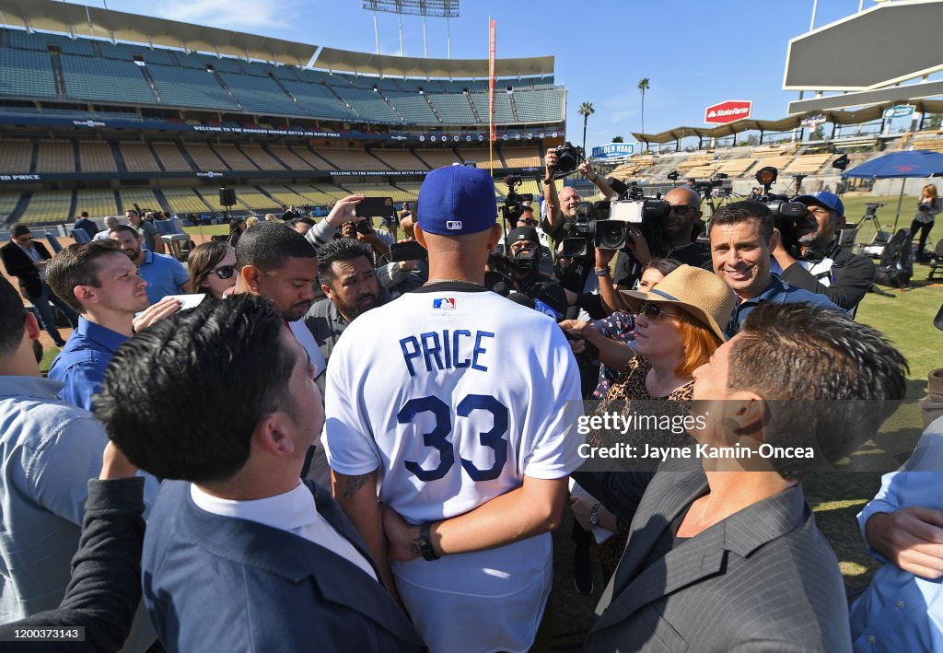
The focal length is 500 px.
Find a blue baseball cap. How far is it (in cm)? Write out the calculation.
Pixel: (457, 201)
Endpoints: (416, 208), (494, 194)
Span in pixels = sqrt((494 - 416)^2 + (208 - 194)^2) = 79 px
Actual span ≈ 18.0 cm
Distance from the camera = focal length * actual span / span in pixels = 500 * 18.0 / 79 = 113.9 cm
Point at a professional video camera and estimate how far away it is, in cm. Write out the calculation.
Pixel: (615, 222)
Endpoints: (563, 239), (669, 204)
Span in pixels = sqrt((669 - 563)^2 + (239 - 204)^2) = 112 px
Actual span ≈ 53.4 cm
Distance from the camera = focal length * actual span / span in pixels = 500 * 53.4 / 112 = 238.4 cm
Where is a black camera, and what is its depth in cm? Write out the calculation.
Pixel: (781, 207)
Endpoints: (762, 168), (797, 245)
Span in pixels = sqrt((797 - 762)^2 + (245 - 168)^2) = 85 px
Actual span ≈ 38.9 cm
Distance from the camera = focal length * actual span / span in pixels = 500 * 38.9 / 85 = 228.8 cm
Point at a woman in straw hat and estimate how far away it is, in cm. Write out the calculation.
Pixel: (657, 367)
Endpoints: (603, 571), (697, 268)
Span in pixels = sqrt((697 - 603)^2 + (571 - 268)^2) = 317 px
Actual span ≈ 95.9 cm
Distance from the camera = focal length * actual span / span in pixels = 500 * 95.9 / 317 = 151.3 cm
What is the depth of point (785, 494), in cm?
97.4
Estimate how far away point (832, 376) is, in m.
0.94
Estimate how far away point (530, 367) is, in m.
1.09
